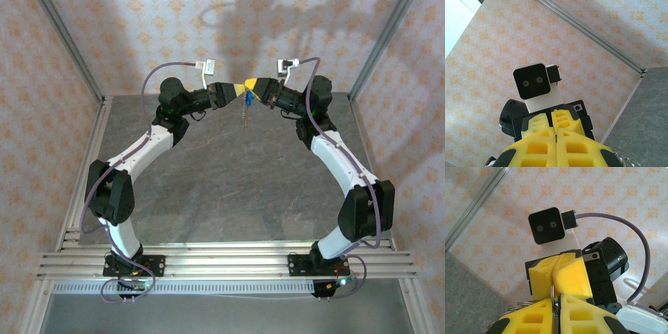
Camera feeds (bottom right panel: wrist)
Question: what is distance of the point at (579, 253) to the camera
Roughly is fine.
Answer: 0.13 m

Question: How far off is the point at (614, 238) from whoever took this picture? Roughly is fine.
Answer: 0.65 m

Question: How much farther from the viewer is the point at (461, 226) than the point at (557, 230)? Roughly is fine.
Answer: 0.46 m

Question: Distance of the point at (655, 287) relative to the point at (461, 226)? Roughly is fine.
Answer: 1.00 m

